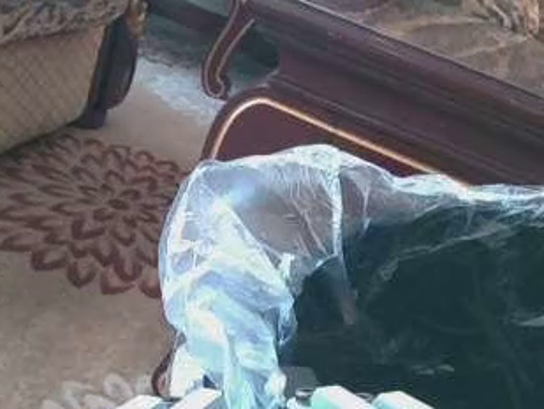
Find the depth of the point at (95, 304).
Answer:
96.9 cm.
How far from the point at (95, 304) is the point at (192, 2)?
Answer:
200.0 cm.
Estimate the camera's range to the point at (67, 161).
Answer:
133.1 cm.
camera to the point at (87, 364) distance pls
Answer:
85.3 cm.
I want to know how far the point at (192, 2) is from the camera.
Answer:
273.7 cm.
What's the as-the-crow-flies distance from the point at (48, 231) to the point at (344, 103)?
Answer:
60.8 cm.
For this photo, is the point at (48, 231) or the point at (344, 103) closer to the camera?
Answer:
The point at (344, 103).
